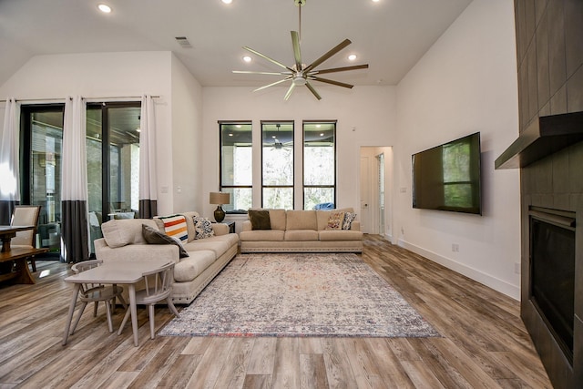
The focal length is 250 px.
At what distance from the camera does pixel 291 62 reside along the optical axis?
4.94 meters

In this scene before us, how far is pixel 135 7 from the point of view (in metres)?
3.46

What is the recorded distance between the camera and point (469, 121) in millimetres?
3496

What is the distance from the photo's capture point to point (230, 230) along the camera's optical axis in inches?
215

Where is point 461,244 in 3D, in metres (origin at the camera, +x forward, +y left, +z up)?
(3.67, -2.45, -0.72)

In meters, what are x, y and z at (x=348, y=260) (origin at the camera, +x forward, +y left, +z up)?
(4.46, -1.00, -1.15)

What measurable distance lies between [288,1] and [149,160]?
3.24 metres

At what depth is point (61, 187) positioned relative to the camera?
449 cm

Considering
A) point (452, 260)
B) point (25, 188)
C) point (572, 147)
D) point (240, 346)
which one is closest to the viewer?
point (572, 147)

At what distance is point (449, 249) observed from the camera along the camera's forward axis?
12.9 feet

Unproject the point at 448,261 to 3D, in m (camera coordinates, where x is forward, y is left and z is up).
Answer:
(3.92, -2.42, -1.04)

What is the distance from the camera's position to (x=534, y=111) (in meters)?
1.81

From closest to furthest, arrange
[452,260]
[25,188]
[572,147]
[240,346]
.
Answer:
[572,147] → [240,346] → [452,260] → [25,188]

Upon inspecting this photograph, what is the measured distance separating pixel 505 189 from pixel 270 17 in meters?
3.78

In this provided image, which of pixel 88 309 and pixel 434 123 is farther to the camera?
pixel 434 123

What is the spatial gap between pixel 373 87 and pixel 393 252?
3813 millimetres

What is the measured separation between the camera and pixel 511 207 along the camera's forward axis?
2.84 metres

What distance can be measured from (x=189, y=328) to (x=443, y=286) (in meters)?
2.91

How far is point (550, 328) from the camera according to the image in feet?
5.29

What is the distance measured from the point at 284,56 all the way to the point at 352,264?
3.91m

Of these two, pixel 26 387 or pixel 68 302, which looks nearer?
pixel 26 387

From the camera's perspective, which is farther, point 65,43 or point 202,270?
point 65,43

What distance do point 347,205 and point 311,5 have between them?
4050mm
